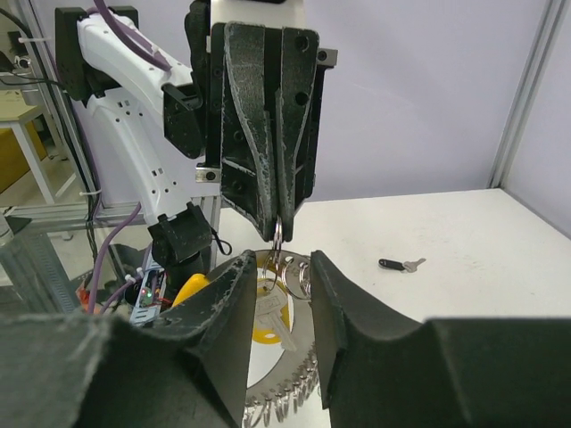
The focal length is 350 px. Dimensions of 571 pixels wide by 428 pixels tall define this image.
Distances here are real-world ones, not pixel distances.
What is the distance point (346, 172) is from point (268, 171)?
0.724 m

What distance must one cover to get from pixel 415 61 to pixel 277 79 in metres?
0.668

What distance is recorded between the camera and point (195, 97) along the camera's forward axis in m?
0.327

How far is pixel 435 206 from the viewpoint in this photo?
80.0 centimetres

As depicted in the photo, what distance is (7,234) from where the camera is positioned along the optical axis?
2.322 ft

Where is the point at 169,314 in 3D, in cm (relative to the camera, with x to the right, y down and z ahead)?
(-2.7, 2.3, 8.0)

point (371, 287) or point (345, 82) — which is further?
point (345, 82)

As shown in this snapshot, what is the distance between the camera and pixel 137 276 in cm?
61.6

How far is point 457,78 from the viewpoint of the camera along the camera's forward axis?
2.522 feet

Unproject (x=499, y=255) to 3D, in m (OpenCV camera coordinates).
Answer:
(0.399, 0.073, 0.648)

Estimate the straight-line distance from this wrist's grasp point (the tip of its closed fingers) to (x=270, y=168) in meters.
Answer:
0.044

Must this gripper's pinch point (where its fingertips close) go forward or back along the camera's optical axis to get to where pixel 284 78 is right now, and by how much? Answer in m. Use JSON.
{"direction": "forward", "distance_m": 0.038}

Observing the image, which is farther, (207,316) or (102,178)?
(102,178)

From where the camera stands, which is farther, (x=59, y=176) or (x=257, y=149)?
(x=59, y=176)

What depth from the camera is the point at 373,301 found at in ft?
0.297

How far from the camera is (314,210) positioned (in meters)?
0.793

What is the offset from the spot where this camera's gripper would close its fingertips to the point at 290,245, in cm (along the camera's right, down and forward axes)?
(0.8, 4.0, 53.4)

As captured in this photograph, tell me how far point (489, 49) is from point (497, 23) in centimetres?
4.9

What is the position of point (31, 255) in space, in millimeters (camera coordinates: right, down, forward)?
(-608, 93, 818)

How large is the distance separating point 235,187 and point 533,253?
2.208 feet

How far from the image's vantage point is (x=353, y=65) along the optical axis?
0.731m

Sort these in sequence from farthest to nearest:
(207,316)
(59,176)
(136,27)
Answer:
(59,176) → (136,27) → (207,316)

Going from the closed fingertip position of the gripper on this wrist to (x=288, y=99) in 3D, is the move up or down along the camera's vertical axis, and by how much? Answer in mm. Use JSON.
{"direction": "up", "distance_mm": 80}

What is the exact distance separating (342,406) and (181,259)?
19.12 inches

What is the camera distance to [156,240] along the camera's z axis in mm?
512

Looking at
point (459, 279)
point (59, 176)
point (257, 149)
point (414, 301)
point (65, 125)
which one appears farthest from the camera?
point (59, 176)

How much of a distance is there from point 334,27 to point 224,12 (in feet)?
1.814
